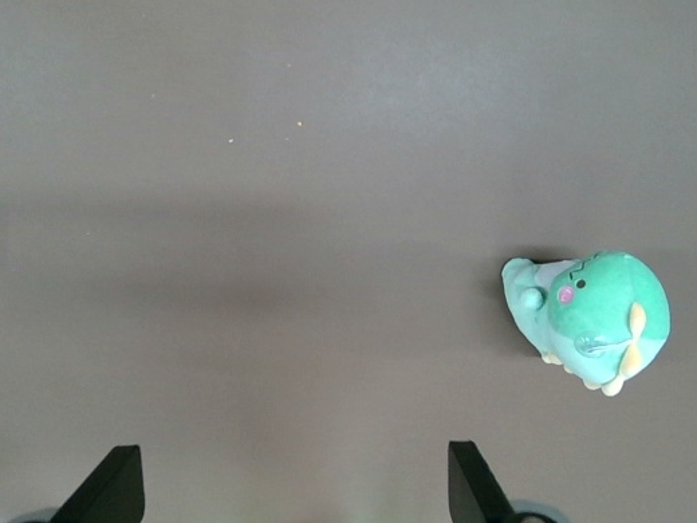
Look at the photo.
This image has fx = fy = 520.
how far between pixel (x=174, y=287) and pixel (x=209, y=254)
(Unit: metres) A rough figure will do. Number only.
0.06

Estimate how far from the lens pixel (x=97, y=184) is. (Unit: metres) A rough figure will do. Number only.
0.59

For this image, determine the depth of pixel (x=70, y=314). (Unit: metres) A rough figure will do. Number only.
0.63

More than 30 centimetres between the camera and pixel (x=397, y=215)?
yes

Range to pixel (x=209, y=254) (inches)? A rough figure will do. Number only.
24

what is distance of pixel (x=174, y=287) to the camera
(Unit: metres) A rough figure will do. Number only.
0.62

